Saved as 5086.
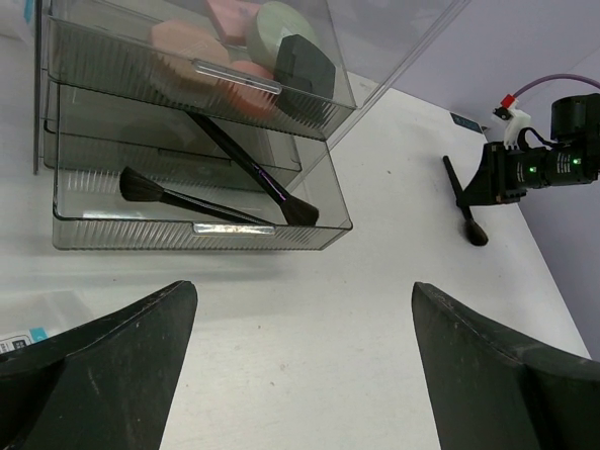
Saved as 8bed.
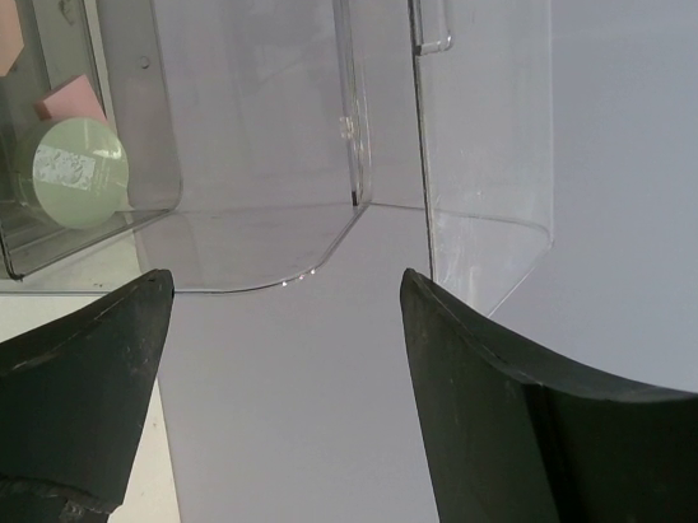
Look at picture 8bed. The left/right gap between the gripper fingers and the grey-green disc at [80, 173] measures 5.7in to the left.
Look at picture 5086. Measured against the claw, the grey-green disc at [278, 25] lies left.
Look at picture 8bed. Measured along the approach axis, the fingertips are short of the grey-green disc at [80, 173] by 6.1in.
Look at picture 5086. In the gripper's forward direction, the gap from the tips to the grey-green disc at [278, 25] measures 12.3in.
